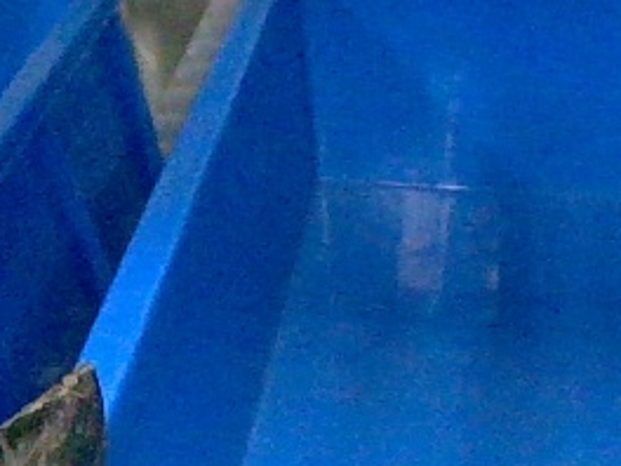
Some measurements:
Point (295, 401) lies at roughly 53 cm from the camera.
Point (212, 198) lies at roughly 42 cm from the camera.
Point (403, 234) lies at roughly 63 cm from the camera.
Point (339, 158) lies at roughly 66 cm from the camera.
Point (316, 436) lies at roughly 51 cm from the camera.
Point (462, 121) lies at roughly 62 cm from the camera.
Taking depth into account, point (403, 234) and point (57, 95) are 25 cm apart.
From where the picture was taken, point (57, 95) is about 49 cm away.
